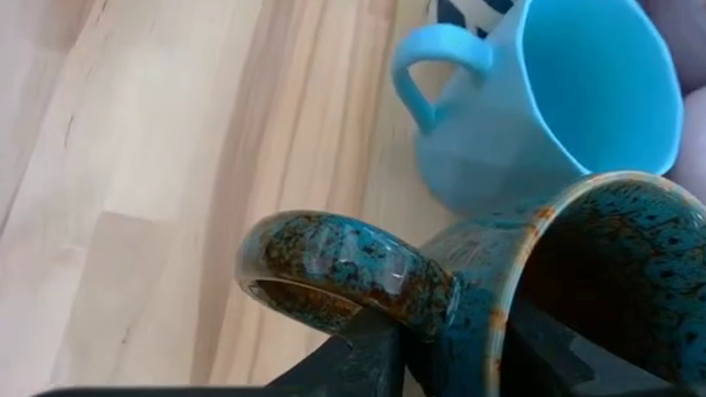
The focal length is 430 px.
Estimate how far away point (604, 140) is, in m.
0.190
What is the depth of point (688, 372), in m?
0.126
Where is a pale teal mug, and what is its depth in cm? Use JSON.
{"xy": [556, 110], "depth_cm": 20.3}
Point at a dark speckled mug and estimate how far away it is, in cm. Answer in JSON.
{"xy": [616, 253], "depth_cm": 13.3}
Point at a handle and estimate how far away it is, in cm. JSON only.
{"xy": [325, 266], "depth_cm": 7.8}
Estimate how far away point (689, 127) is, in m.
0.178
